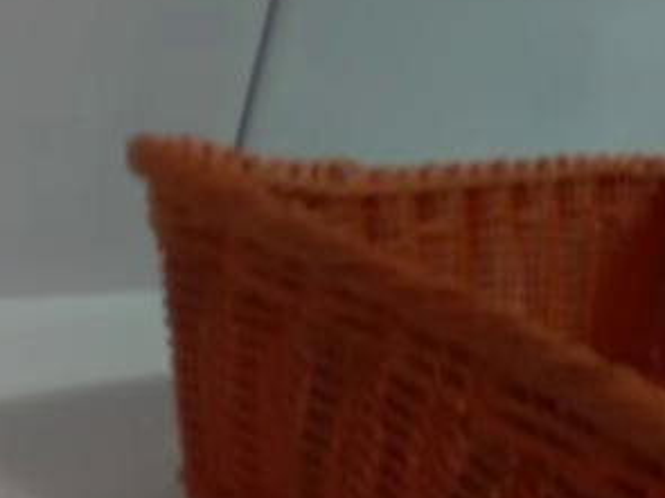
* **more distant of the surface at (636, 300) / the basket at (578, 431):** surface at (636, 300)
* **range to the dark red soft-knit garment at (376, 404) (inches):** Dark red soft-knit garment not visible
